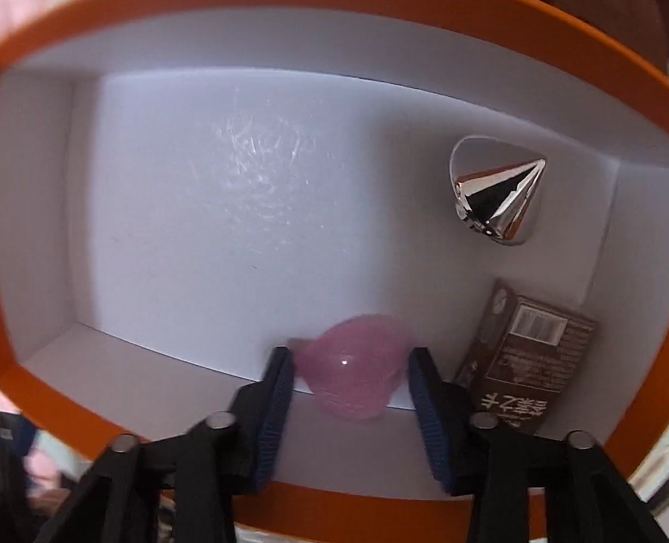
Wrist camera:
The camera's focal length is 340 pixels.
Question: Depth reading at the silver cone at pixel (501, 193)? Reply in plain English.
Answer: From the lens, the silver cone at pixel (501, 193) is about 8.8 cm away.

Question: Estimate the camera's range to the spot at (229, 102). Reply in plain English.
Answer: From where the picture was taken, the spot at (229, 102) is about 9.8 cm away.

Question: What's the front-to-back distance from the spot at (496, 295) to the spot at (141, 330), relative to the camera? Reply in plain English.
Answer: The distance from the camera to the spot at (141, 330) exceeds that to the spot at (496, 295) by 3.0 cm.

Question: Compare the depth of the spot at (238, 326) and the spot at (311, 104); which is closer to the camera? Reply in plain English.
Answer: Checking the spot at (238, 326) against the spot at (311, 104), the one with less depth is the spot at (311, 104).

